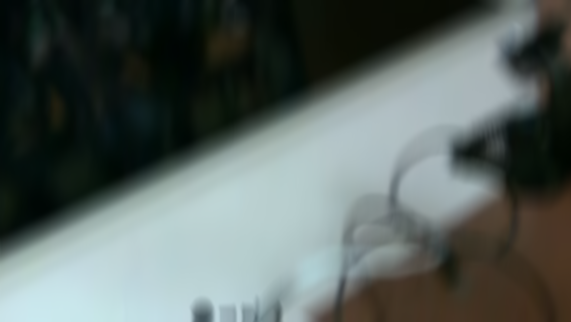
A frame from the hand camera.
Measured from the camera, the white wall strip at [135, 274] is 26.0 inches away.
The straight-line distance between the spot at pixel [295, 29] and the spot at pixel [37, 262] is 22.8 inches.
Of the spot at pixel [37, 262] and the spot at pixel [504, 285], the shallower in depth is the spot at pixel [37, 262].
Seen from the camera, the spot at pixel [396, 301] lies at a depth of 34.6 inches.
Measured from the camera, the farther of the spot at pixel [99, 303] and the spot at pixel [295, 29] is the spot at pixel [295, 29].
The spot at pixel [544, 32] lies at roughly 15.7 inches from the camera.
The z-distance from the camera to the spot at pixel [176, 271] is 27.5 inches.
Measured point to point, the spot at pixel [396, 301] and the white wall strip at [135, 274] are 19.1 inches apart.
